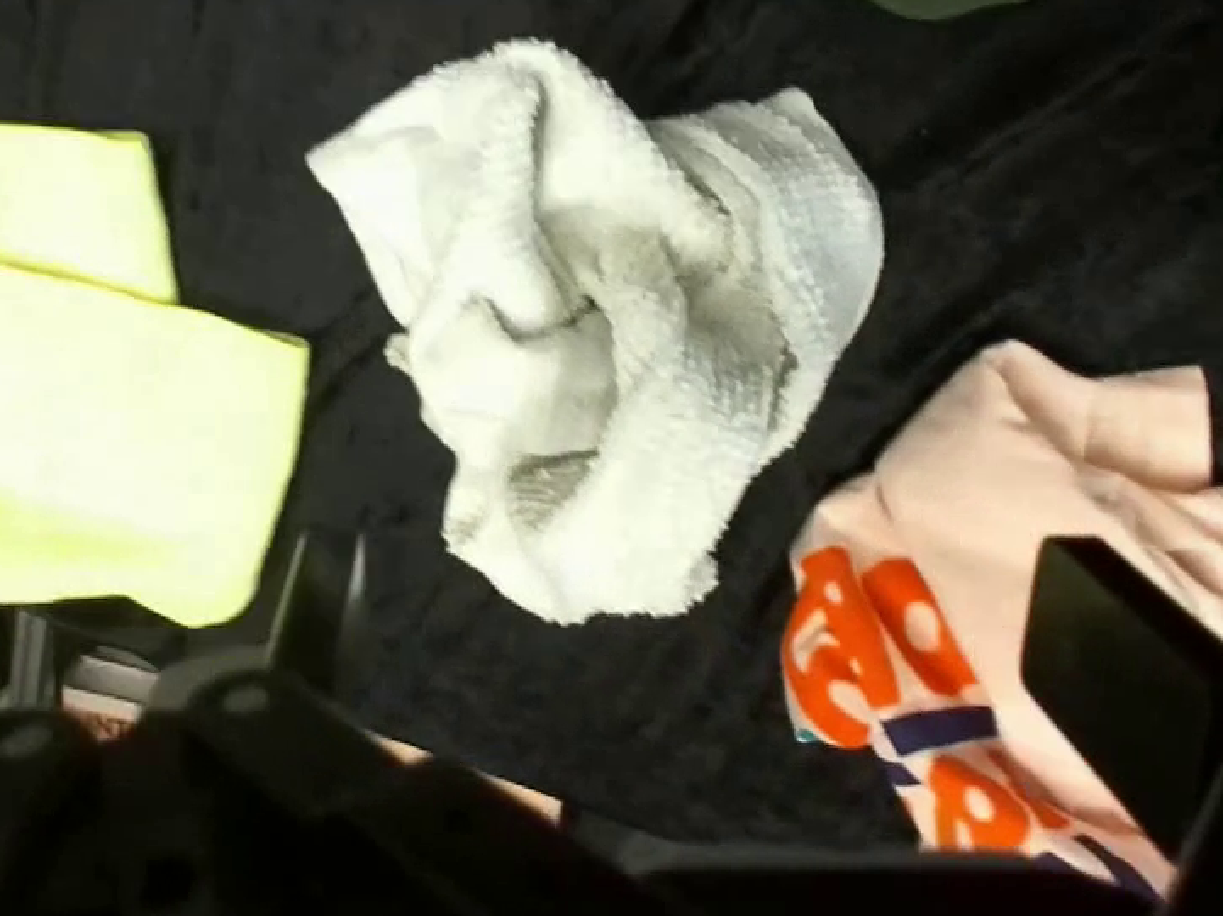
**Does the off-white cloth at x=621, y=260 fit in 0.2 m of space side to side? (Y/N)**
Y

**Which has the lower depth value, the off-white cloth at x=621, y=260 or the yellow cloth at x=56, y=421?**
off-white cloth

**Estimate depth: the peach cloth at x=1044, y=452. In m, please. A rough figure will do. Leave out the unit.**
0.39

